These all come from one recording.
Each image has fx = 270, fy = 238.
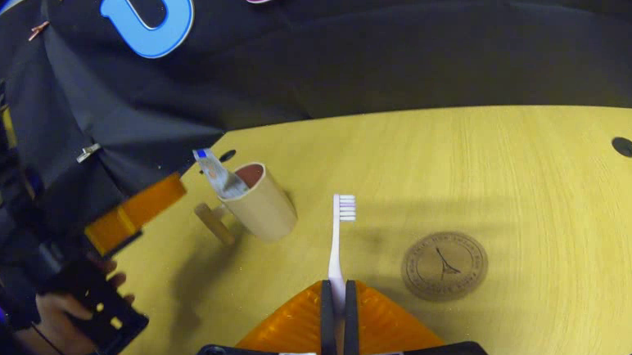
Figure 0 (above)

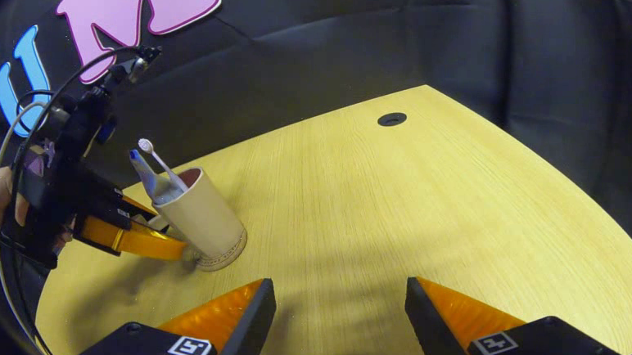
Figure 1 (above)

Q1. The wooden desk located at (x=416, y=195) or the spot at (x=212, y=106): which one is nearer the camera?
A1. the wooden desk located at (x=416, y=195)

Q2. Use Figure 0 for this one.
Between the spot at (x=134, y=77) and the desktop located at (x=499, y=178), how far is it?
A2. 0.872 m

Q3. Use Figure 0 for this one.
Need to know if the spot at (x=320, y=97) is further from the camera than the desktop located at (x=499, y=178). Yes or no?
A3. yes

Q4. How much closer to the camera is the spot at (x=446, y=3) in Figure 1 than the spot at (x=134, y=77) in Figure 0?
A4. 0.196 m

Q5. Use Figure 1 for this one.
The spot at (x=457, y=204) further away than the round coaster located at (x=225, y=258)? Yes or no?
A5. no

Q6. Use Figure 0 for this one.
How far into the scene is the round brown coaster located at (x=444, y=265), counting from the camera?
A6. 0.230 m

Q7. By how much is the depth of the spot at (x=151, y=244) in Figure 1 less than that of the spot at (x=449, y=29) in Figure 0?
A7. 0.038 m

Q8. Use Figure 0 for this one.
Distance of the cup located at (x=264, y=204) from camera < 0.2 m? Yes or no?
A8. no

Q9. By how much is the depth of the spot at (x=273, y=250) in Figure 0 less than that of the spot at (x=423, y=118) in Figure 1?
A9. 0.067 m

